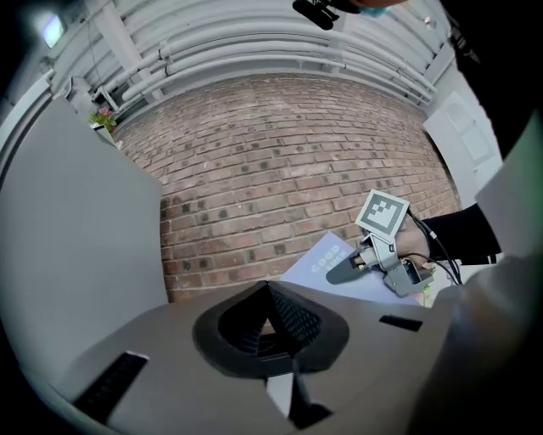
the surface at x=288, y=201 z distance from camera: 19.5 inches
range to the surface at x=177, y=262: 17.2 inches
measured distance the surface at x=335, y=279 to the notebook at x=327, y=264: 1.7 inches
